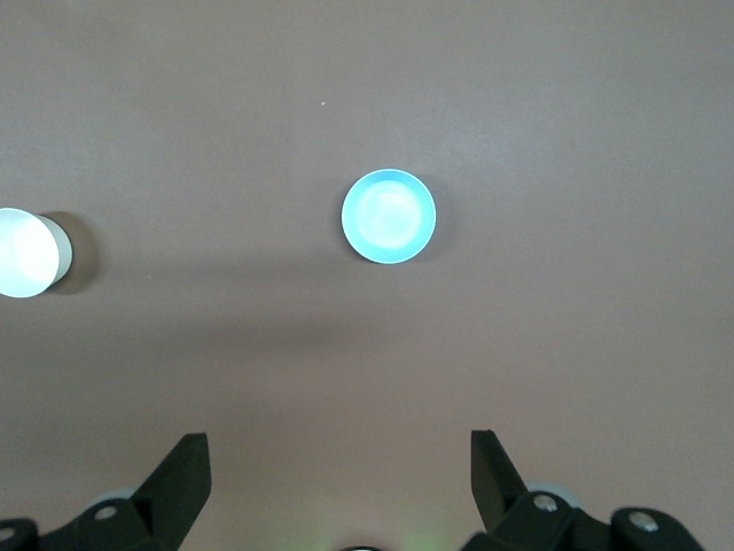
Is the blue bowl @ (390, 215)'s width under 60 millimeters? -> no
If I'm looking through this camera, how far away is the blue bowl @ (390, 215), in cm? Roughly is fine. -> Somewhere near 60 centimeters.
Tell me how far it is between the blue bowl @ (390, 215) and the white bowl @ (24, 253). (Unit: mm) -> Around 491 millimeters, point to point.
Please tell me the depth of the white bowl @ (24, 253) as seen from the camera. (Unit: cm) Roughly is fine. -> It's 59 centimeters away.
